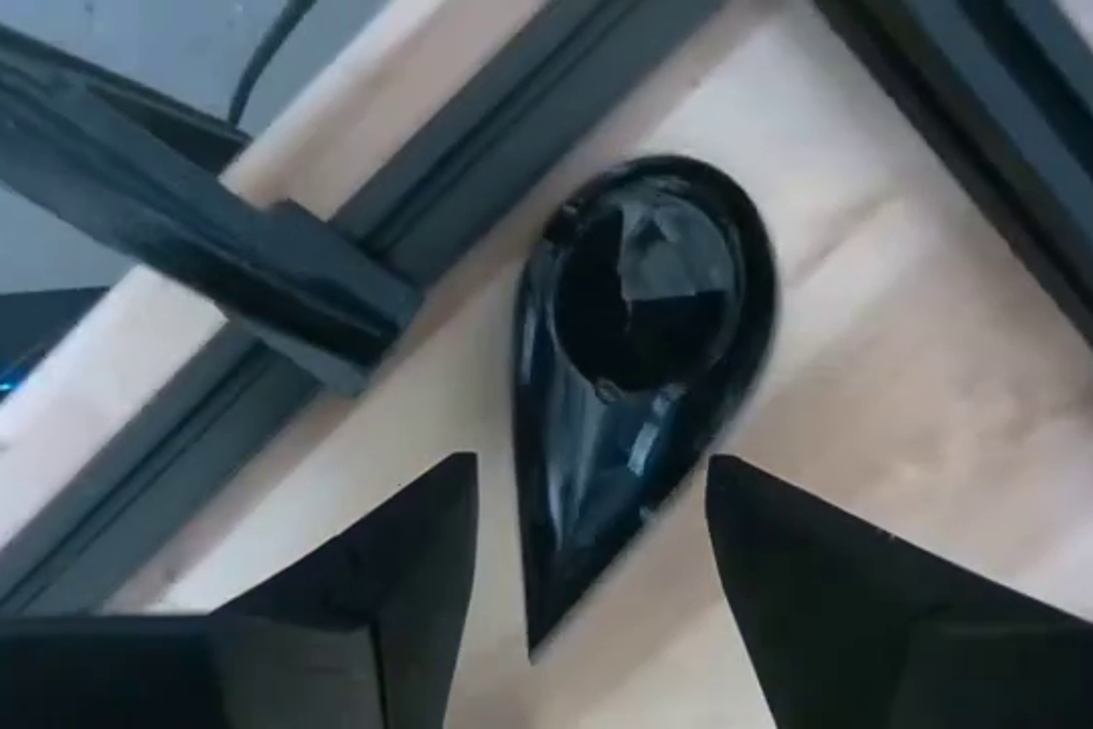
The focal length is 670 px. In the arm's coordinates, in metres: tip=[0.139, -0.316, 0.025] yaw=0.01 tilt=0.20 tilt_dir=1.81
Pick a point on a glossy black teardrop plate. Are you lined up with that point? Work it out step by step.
Glossy black teardrop plate: pixel (648, 280)
Where the gripper would land: (595, 456)
Error right in the image: about 0.010 m
Error up in the image: about 0.032 m
Image right, in the arm's axes = (cos(yaw), sin(yaw)) = (cos(0.01), sin(0.01)) = (1.000, 0.010)
Image up, in the arm's axes = (-sin(yaw), cos(yaw)) = (-0.010, 1.000)
Move = error right * image right + error up * image up = 0.010 * (1.000, 0.010) + 0.032 * (-0.010, 1.000) = (0.010, 0.032) m
New position = tip + move = (0.139, -0.316) + (0.010, 0.032) = (0.149, -0.284) m
Length of the move = sqrt(0.010^2 + 0.032^2) = 0.034 m
Lined up (within 0.02 m)? 0.034 >= 0.02, so no
